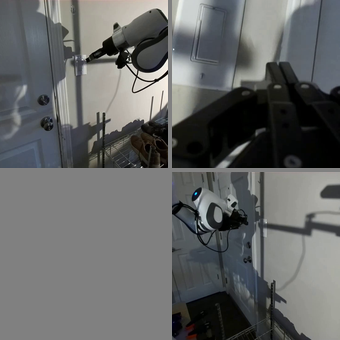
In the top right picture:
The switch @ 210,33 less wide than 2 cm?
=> no
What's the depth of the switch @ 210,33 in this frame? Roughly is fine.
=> 27 cm
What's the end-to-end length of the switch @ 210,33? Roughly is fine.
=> 7 cm
